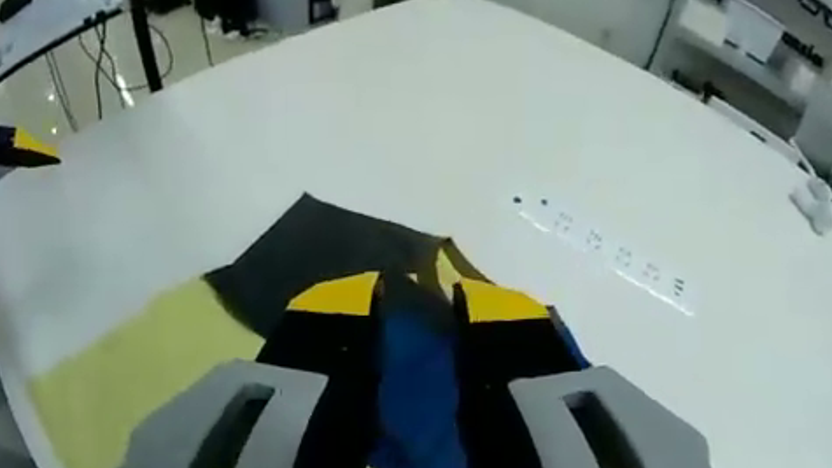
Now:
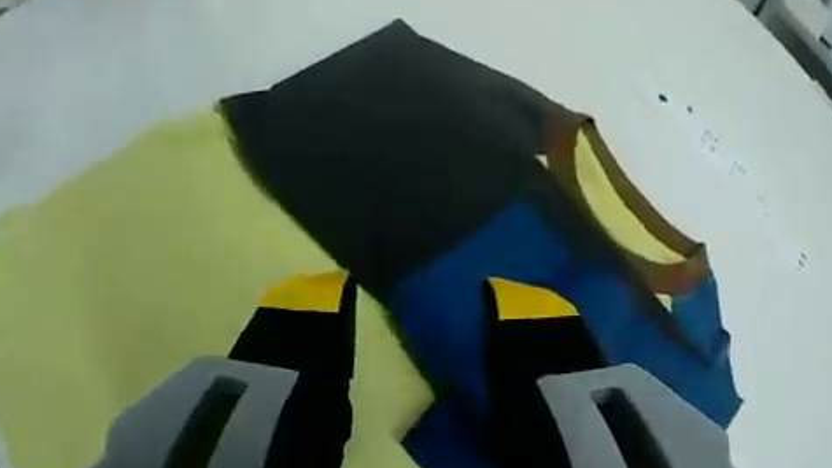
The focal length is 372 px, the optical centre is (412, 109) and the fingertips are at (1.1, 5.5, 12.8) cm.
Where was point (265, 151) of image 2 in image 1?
[245, 304]
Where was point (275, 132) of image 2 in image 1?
[248, 289]
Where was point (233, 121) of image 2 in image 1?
[216, 287]
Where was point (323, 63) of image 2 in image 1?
[263, 238]
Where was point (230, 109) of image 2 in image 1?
[212, 280]
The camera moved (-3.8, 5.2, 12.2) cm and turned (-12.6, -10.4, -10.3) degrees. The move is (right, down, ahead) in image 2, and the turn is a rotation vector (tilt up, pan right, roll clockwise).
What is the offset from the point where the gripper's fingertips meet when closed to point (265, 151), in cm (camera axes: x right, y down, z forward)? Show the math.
Match in image 1: (245, 304)
Lens distortion: too large to triangulate
Depth by eye ≈ 17.9 cm
Right of the camera ≈ -7.6 cm
Down from the camera ≈ 2.2 cm
Offset = (right, down, depth) - fingertips = (-7.6, 2.2, 17.9) - (1.1, 5.5, 12.8) = (-8.7, -3.3, 5.1) cm
Between the fingers? no
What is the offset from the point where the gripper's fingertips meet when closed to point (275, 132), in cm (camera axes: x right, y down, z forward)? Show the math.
Match in image 1: (248, 289)
Lens distortion: too large to triangulate
Depth by eye ≈ 18.4 cm
Right of the camera ≈ -7.1 cm
Down from the camera ≈ 1.2 cm
Offset = (right, down, depth) - fingertips = (-7.1, 1.2, 18.4) - (1.1, 5.5, 12.8) = (-8.2, -4.3, 5.6) cm
Between the fingers? no
